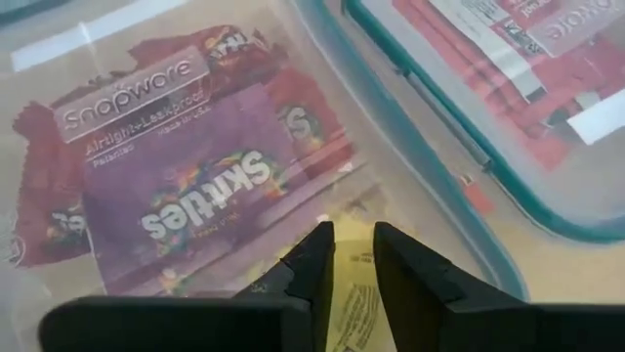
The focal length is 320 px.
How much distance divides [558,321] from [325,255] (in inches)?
2.00

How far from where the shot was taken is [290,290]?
0.061 meters

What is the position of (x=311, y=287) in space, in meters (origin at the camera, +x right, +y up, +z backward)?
(-0.001, -0.022, -0.063)

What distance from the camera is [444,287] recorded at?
0.198ft

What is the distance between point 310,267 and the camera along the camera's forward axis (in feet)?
0.231

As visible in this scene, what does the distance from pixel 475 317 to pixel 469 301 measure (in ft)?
0.047

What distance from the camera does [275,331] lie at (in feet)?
0.127

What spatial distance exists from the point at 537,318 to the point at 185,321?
1.57 inches

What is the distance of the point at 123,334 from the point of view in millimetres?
39

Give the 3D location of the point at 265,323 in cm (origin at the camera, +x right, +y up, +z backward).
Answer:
(-0.6, -1.7, -3.7)

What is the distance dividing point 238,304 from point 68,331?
0.074 feet

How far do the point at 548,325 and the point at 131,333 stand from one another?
0.048m

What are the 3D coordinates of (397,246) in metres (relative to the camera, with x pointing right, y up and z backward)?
(0.021, -0.017, -0.080)

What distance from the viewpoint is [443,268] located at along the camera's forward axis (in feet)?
0.226

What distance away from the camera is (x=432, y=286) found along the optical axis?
0.061m

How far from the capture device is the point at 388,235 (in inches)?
3.48

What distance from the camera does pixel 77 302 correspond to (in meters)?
0.038
